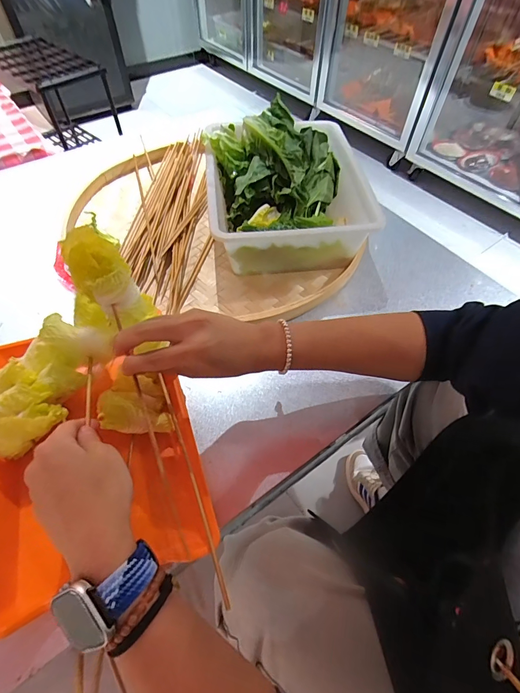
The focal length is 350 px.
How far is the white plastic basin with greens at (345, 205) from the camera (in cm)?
55.4
